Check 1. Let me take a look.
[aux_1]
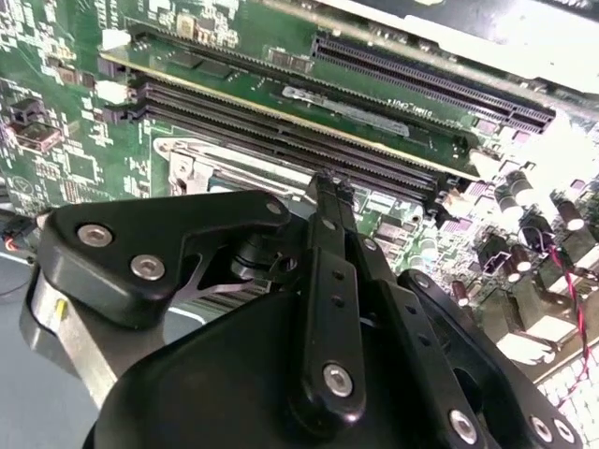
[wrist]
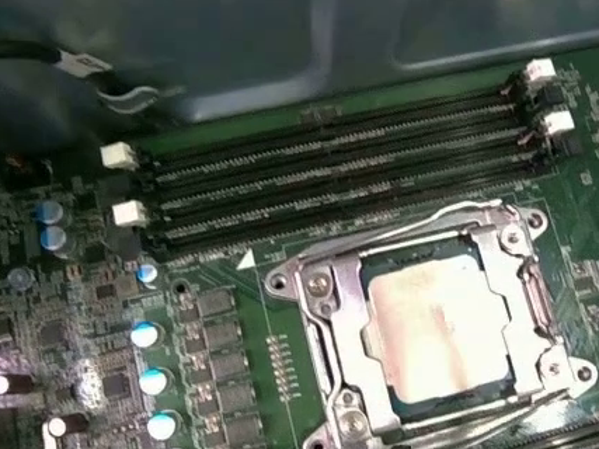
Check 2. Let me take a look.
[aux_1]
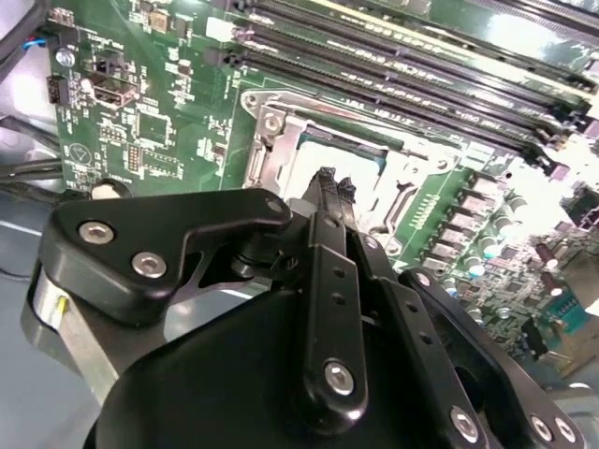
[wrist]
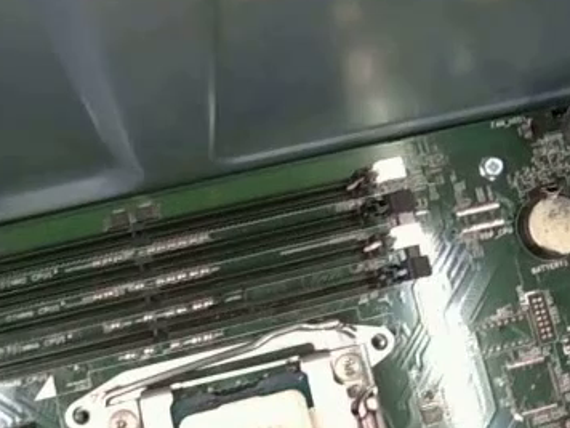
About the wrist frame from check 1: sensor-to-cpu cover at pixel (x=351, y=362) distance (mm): 177
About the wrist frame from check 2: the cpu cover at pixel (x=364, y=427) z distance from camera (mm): 188
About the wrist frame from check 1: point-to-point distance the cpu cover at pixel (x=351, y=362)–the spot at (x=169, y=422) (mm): 59
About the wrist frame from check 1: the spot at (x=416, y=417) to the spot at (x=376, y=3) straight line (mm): 128
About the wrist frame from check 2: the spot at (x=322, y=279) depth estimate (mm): 200
